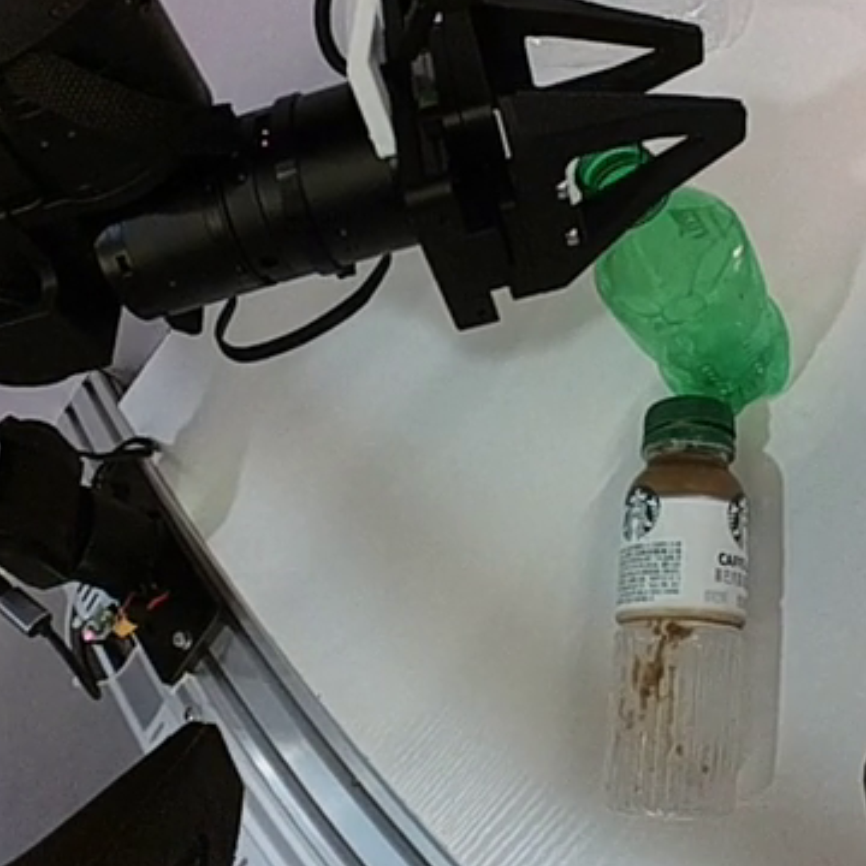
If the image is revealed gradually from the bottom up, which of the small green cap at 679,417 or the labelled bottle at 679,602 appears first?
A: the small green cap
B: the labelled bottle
B
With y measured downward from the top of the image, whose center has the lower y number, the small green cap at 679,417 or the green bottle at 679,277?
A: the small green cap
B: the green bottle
B
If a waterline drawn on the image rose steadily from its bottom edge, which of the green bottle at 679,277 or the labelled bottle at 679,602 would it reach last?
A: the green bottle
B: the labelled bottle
A
